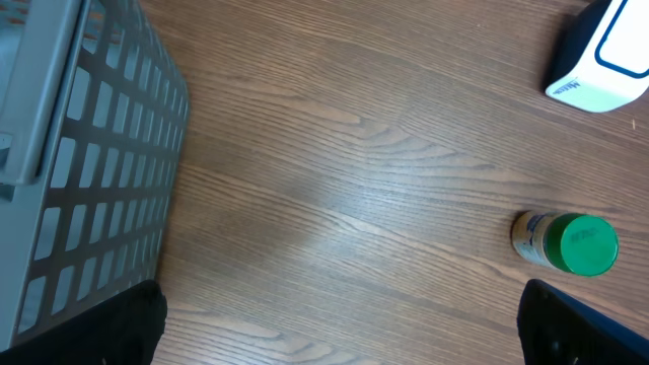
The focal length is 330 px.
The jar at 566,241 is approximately 6.2 cm in width.
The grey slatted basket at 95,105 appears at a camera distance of 17.4 cm.
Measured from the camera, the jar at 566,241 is 34.2 cm away.
